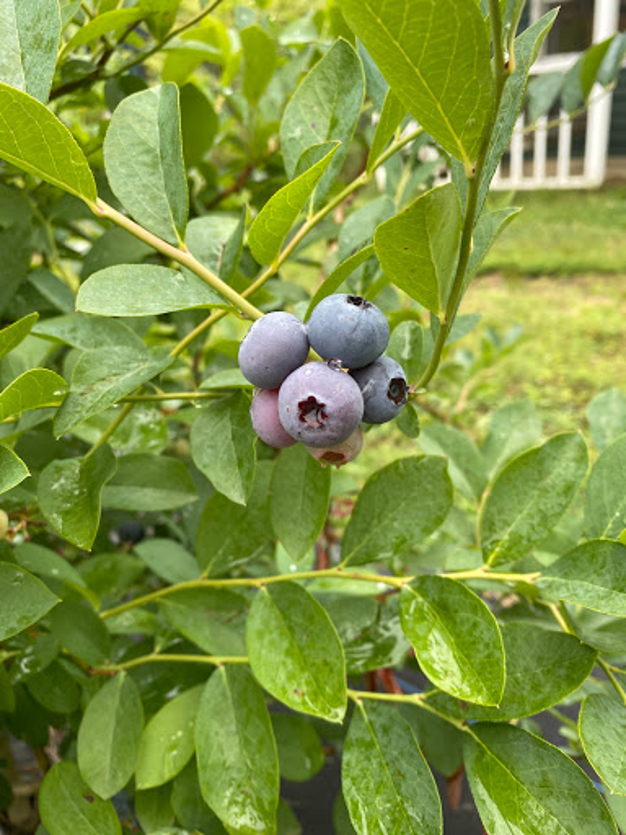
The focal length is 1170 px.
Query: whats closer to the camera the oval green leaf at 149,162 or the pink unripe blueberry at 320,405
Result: Going with the pink unripe blueberry.
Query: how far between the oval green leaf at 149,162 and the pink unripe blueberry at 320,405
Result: Roughly 77 millimetres in a straight line.
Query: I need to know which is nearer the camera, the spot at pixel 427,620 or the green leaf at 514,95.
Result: It's the green leaf at 514,95.
